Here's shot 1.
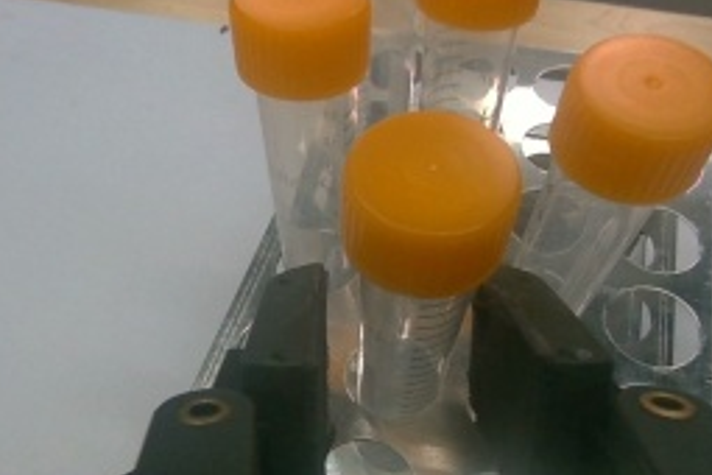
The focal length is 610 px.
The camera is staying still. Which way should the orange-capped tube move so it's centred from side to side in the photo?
Left.
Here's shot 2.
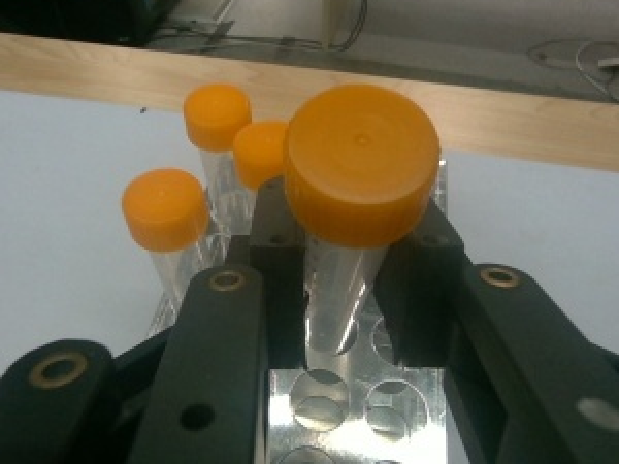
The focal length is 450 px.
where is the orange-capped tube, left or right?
Left.
